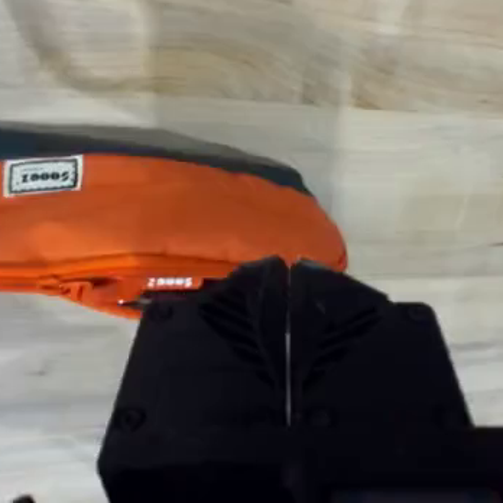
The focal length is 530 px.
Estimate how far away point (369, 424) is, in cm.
10.7
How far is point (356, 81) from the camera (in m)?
0.32
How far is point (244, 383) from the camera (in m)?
0.12
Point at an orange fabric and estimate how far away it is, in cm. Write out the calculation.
Position in the image: (165, 218)
Edge pixels: (122, 156), (122, 314)
Apparent span = 314 − 156 = 158 px
True span ≈ 8.1 cm
Distance = focal length × true span ÷ apparent span = 530 × 8.1 ÷ 158 = 27.2 cm
